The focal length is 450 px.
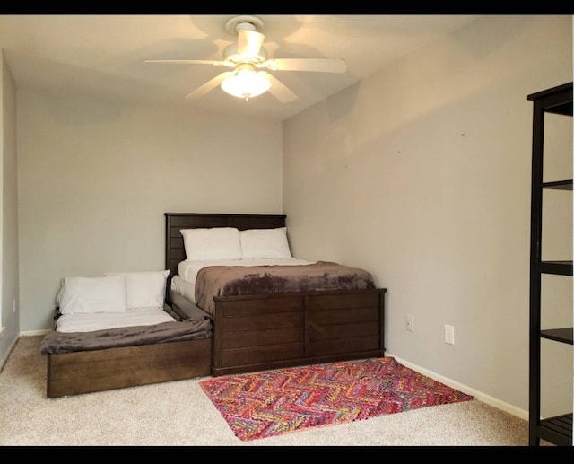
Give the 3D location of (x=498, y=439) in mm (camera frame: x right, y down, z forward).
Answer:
(996, 977, 2117)

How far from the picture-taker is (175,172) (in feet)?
15.7

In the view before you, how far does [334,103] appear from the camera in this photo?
4191 millimetres

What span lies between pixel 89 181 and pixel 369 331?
305 centimetres

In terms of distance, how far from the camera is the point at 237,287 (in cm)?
312

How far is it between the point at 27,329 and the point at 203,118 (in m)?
2.72

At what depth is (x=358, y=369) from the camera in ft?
10.4

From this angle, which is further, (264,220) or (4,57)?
(264,220)

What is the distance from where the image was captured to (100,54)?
10.7ft

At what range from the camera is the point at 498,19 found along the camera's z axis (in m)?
2.59

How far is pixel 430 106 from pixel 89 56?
251 cm

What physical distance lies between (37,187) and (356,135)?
3018 mm

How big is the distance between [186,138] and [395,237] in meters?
2.60

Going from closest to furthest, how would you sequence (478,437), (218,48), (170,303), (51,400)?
(478,437) → (51,400) → (218,48) → (170,303)

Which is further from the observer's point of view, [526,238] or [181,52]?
[181,52]

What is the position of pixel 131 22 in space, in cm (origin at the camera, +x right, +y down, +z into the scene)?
(-96, -129, 277)

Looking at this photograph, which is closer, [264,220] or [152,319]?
[152,319]

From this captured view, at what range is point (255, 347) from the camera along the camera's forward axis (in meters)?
3.13

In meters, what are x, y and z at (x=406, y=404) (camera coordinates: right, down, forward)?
(0.68, 0.97, 2.53)

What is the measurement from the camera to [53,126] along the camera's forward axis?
14.1ft

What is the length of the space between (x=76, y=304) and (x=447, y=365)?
2881 mm

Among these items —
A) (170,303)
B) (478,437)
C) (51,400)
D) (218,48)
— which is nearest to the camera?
(478,437)

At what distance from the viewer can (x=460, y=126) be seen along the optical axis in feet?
9.30
